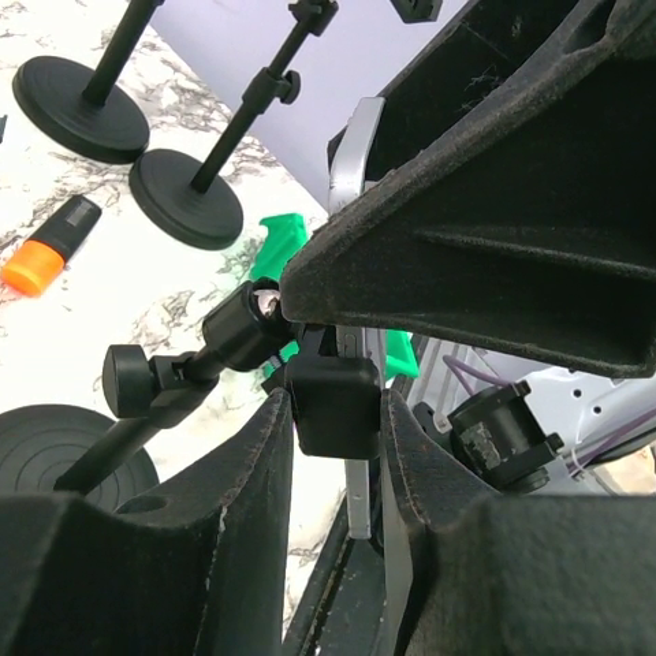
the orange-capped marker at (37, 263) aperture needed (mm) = 28
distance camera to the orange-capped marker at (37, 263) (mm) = 344
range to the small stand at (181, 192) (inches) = 19
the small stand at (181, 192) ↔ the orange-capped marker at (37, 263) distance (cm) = 17
